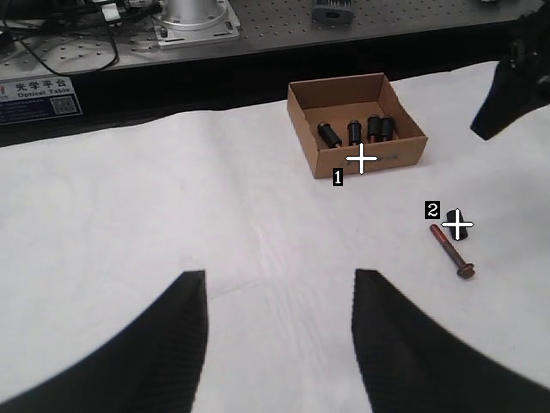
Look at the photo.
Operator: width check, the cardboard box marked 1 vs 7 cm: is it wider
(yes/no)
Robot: Yes
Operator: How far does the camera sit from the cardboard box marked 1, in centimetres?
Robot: 56.3 cm, roughly.
